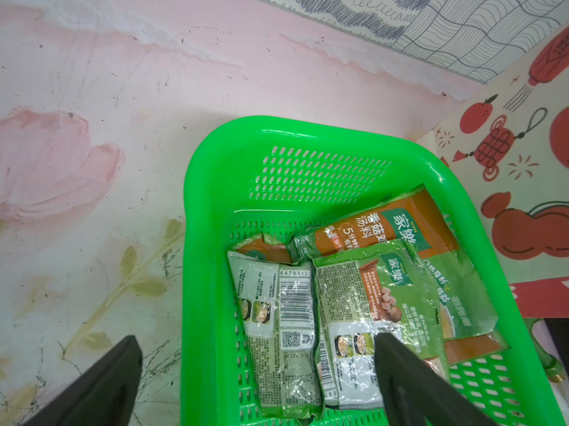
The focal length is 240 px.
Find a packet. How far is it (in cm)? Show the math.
Pixel: (273, 285)
Opposite edges: (245, 336), (315, 331)
Span in pixels = sqrt((315 - 245)**2 + (336 - 331)**2) = 70 px
Actual span ~ 5.9 cm
Distance from the camera = focal length * actual span / span in pixels = 240 * 5.9 / 70 = 20.2 cm
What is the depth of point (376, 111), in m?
0.401
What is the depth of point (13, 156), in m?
0.212
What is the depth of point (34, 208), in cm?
20.3
